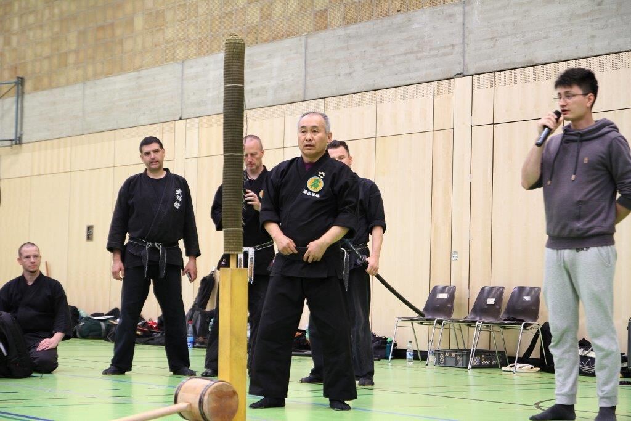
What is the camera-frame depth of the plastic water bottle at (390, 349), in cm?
1028.9
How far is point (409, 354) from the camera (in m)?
9.922
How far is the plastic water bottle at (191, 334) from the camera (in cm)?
1197.7
